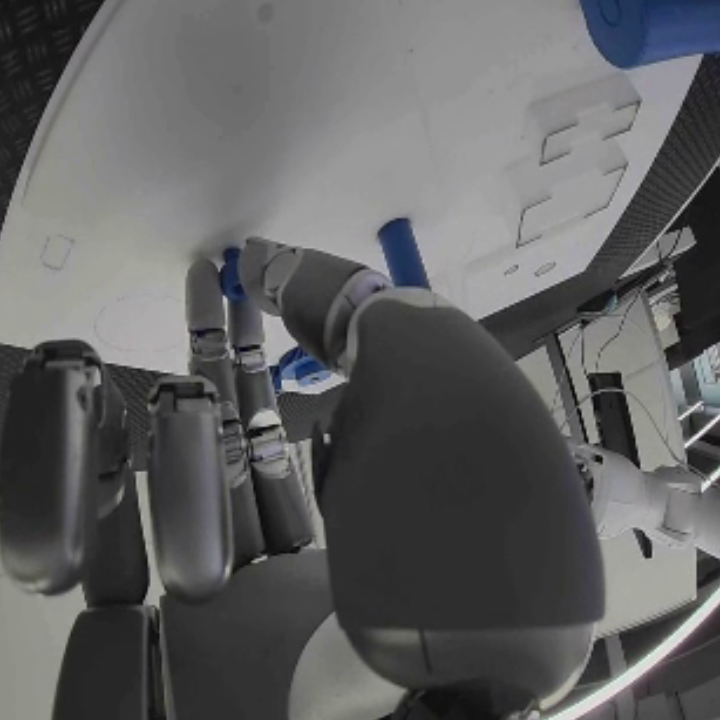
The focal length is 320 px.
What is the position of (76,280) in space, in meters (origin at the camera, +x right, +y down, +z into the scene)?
(-0.133, -0.032, 0.110)

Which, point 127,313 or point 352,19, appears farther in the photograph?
point 127,313

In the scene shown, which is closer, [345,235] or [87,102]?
[87,102]

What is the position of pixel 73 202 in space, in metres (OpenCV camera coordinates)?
(-0.101, -0.047, 0.078)

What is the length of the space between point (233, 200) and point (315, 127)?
40mm

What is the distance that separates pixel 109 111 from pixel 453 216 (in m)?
0.170

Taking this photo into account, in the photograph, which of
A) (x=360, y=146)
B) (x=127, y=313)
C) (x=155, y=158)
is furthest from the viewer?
(x=127, y=313)

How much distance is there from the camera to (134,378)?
0.219m

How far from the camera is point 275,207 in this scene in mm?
125

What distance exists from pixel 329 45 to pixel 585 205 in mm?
172

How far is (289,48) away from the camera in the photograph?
7.2 cm

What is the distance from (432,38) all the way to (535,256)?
7.95 inches

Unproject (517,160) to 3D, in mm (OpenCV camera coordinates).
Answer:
(83, -82, 144)

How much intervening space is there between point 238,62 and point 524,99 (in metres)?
0.116

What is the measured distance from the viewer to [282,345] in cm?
25.7

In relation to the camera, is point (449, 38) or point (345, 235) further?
point (345, 235)

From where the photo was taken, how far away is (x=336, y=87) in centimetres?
8.9

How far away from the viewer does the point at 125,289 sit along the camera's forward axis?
0.131 m

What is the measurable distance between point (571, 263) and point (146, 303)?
1.266 feet

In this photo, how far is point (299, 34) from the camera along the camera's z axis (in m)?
0.069

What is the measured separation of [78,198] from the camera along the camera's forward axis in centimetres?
7.8

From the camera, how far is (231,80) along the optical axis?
7.4cm

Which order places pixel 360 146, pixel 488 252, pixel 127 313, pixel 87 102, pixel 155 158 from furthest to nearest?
pixel 488 252, pixel 127 313, pixel 360 146, pixel 155 158, pixel 87 102
